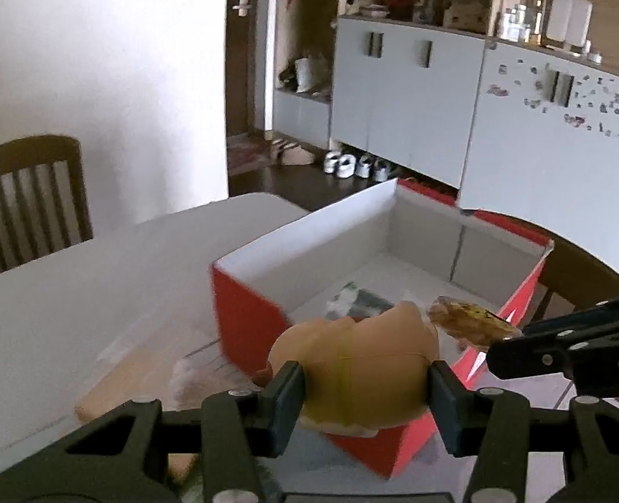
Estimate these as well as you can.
the point at column 281, row 56 → the point at column 303, row 133 length (m) = 0.60
the point at column 303, row 133/the point at column 550, row 101 farther from lens = point at column 303, row 133
the point at column 120, row 77 depth estimate (m) = 1.07
the point at column 281, row 56 distance from lens (m) = 2.88
the point at column 136, row 82 camera range (m) = 1.11
